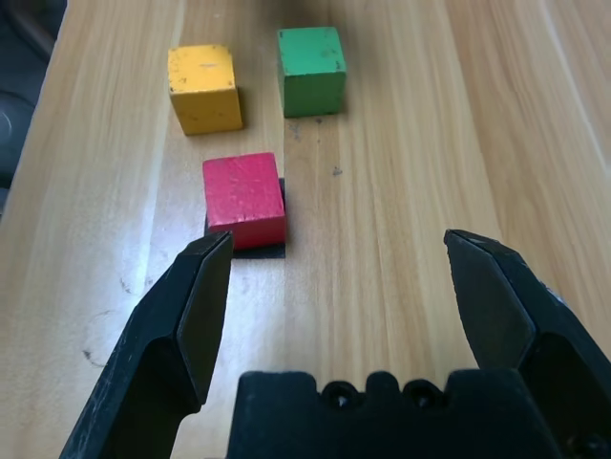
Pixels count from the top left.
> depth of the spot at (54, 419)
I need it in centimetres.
About 18.2 centimetres from the camera.
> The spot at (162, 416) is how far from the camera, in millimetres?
Somewhere near 80 millimetres.
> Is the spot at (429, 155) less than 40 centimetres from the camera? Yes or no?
Yes.
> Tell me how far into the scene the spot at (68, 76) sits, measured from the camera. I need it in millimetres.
Approximately 266 millimetres.
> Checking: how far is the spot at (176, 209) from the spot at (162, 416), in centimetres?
That's roughly 16.7 centimetres.
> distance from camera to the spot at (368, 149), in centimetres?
Roughly 25.6 centimetres from the viewpoint.
